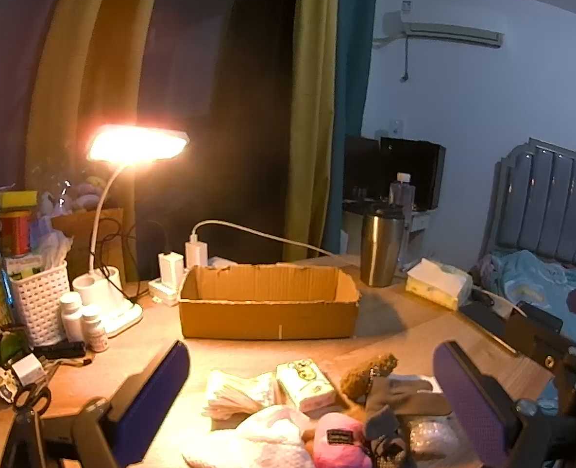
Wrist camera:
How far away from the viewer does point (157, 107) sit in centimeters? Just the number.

84.2

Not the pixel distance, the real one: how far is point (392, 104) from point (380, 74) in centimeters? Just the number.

28.8

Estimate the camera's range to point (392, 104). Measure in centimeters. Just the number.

207.0

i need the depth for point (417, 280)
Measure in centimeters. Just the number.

54.8

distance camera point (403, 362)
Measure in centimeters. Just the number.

36.3

